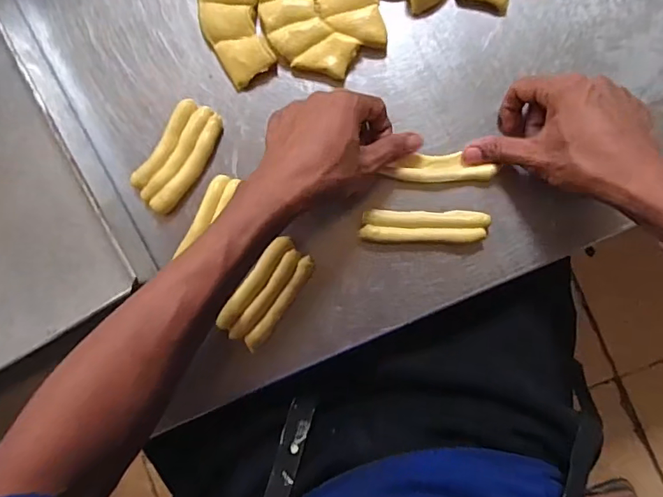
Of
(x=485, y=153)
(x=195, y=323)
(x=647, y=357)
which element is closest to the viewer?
(x=195, y=323)

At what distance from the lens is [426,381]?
1.589 feet

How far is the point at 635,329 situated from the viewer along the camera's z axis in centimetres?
118.7

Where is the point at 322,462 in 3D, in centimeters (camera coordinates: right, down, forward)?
(-0.9, 19.9, 46.2)

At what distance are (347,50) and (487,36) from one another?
0.13m

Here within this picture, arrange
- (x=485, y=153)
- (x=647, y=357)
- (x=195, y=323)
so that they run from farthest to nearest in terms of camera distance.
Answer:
1. (x=647, y=357)
2. (x=485, y=153)
3. (x=195, y=323)

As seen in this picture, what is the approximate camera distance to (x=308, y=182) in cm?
34.9

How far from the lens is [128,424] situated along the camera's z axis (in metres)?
0.31

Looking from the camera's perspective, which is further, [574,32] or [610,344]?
[610,344]

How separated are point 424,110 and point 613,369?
1066 millimetres

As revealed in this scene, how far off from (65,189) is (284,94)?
21.8cm

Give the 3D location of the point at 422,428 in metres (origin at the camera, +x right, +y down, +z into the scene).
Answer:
(0.086, 0.171, 0.472)

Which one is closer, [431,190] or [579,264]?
[431,190]

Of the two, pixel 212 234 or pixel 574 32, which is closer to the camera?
pixel 212 234

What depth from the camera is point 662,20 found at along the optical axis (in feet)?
1.42

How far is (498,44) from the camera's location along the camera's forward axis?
441 millimetres

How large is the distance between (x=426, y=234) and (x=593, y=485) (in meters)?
1.16

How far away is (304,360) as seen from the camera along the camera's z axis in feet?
1.47

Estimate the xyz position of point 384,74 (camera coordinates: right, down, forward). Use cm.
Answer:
(4.8, -15.6, 44.5)

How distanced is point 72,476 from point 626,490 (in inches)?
50.61

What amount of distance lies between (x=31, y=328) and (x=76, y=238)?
0.09 m

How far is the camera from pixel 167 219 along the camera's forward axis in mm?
457

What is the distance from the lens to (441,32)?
1.460ft
